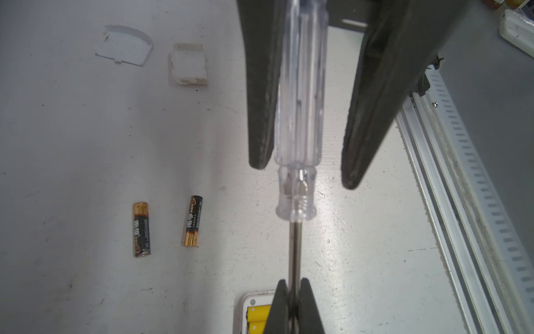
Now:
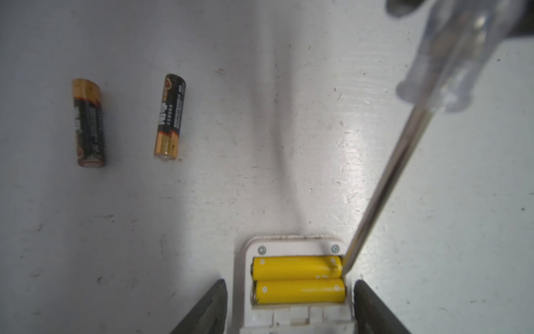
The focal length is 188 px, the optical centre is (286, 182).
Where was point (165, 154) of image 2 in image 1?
[190, 245]
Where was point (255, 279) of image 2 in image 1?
[248, 321]
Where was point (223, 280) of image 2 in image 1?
[224, 326]
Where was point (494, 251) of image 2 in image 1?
[391, 289]
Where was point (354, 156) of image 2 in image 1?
[304, 236]
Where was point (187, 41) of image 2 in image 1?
[203, 171]
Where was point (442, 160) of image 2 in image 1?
[355, 234]
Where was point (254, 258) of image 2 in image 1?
[248, 307]
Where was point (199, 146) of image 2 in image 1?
[209, 236]
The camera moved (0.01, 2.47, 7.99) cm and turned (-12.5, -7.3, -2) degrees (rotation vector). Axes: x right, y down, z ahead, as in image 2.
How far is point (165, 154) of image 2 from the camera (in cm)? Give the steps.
Match in image 1: (190, 245)
Lens distortion: small
Corrected for the turn = (190, 245) rotated by (12.5, 7.3, 2) degrees = (221, 197)
Parallax in x = 221 - 165 = 56 px
Pixels from centre = 221 - 286 = -65 px
Depth = (focal length × move right - pixels from centre × move ahead) / parallax = (188 × 0.01 - (-65) × 7.99) / 56 = (1.88 - (-519.35)) / 56 = 521.23 / 56 = 9.3 cm
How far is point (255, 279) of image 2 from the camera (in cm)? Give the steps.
Match in image 1: (248, 321)
Lens distortion: small, but non-square pixels can throw off triangulation
Depth ≈ 8.7 cm
